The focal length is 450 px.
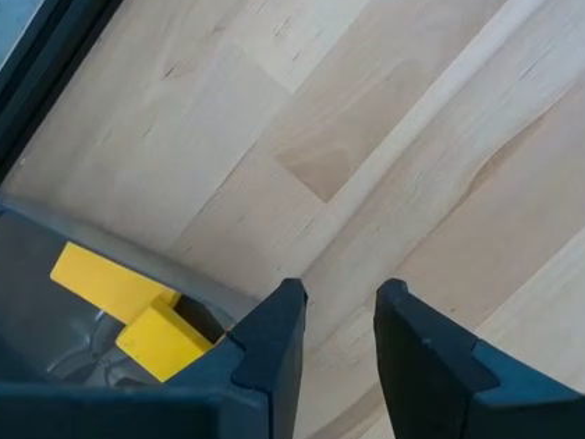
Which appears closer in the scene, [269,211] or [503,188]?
[503,188]

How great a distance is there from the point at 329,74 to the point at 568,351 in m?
0.172

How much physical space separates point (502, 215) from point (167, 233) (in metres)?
0.166

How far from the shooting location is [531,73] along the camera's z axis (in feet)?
0.655

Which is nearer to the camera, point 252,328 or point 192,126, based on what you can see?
point 252,328

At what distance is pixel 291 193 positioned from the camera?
22.5 cm

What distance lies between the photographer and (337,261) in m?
0.224

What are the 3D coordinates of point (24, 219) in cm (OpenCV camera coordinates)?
(-14.8, 0.0, 24.9)

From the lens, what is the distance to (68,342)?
25.4cm

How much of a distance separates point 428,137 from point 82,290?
18.4 cm

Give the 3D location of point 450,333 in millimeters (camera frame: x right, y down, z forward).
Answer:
(27, 19, 76)

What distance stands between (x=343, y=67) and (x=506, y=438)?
192 mm

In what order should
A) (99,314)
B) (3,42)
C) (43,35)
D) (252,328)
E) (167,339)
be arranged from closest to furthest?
(252,328)
(167,339)
(43,35)
(99,314)
(3,42)

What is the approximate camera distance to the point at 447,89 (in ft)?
0.679

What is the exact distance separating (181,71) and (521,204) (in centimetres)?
17.7

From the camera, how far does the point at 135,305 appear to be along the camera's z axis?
0.219 metres

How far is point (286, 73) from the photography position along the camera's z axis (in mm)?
220

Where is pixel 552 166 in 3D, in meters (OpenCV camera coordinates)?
(0.117, -0.024, 0.201)

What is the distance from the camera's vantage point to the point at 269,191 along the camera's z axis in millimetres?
227

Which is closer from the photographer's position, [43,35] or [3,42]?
[43,35]

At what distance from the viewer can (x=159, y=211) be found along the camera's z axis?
0.240 m

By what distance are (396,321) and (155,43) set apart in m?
0.204

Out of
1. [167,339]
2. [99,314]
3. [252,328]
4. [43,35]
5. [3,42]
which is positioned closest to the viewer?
[252,328]
